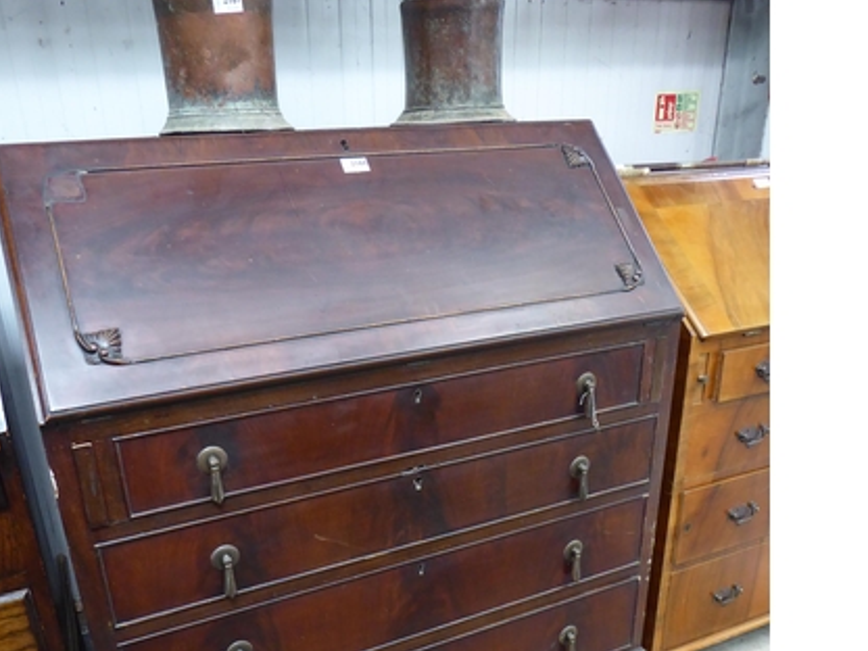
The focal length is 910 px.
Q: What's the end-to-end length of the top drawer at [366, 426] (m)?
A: Around 0.71 m long.
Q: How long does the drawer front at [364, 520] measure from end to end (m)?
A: I'd say 0.79 m.
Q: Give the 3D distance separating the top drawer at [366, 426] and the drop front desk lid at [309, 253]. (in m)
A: About 0.24 m.
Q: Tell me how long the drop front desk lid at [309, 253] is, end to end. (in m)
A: close to 0.84 m
